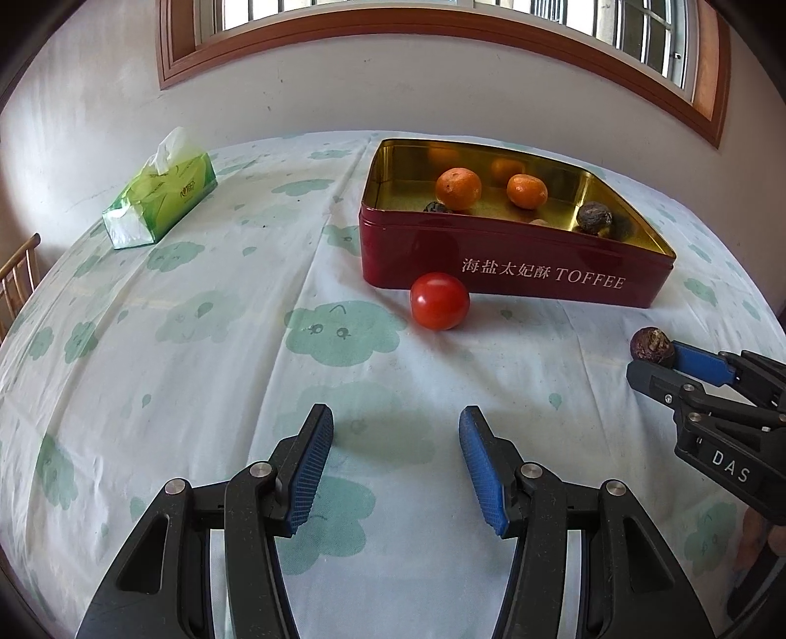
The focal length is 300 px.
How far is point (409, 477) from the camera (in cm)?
11.2
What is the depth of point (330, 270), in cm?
19.4
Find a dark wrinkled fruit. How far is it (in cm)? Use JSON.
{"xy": [593, 218], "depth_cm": 22.8}
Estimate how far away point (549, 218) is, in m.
0.261
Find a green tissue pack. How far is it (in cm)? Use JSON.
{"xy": [178, 176], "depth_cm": 24.4}
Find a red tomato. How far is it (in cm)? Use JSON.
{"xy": [437, 296], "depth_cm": 14.6}
